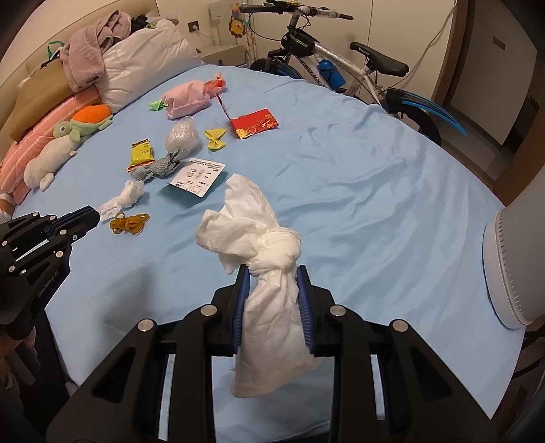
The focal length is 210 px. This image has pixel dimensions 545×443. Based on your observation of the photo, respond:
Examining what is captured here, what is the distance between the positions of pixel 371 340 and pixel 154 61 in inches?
39.35

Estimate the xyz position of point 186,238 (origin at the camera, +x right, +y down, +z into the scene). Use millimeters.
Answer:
(-119, 26, 273)

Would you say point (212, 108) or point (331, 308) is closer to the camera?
point (331, 308)

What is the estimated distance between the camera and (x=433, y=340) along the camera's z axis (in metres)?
0.177

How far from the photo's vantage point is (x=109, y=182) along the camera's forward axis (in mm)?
358

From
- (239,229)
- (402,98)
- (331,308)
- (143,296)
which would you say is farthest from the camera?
(402,98)

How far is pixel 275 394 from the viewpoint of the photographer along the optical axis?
6.64 inches

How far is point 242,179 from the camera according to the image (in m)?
0.130

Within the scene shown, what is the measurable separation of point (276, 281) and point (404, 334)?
6.4cm

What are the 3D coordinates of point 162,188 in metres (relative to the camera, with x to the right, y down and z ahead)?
(-0.194, -0.054, 0.331)

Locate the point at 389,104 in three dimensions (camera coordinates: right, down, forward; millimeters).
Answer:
(487, -475, 677)

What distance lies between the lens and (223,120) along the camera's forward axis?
1.440 ft

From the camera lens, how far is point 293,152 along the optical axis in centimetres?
36.1

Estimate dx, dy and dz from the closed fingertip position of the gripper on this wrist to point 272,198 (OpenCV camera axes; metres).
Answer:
(-0.001, -0.066, 0.173)

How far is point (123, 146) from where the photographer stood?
43.3cm

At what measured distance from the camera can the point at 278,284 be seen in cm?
9.8

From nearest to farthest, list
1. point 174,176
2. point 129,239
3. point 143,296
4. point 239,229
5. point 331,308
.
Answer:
point 331,308, point 239,229, point 143,296, point 129,239, point 174,176

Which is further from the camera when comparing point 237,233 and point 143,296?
point 143,296

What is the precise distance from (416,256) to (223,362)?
0.286 m

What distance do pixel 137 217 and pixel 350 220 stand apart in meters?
0.327

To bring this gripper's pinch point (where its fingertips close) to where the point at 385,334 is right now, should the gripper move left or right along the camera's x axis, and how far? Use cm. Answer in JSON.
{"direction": "right", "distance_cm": 4.2}

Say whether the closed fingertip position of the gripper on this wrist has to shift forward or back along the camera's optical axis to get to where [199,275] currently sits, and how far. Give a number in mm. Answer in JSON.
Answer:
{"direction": "forward", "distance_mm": 117}

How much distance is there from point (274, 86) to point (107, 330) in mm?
699

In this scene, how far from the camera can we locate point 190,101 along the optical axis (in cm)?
44.3

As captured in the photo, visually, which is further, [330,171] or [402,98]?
[402,98]

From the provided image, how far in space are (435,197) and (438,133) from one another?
2.068 feet

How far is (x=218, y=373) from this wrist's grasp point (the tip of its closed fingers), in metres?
0.158
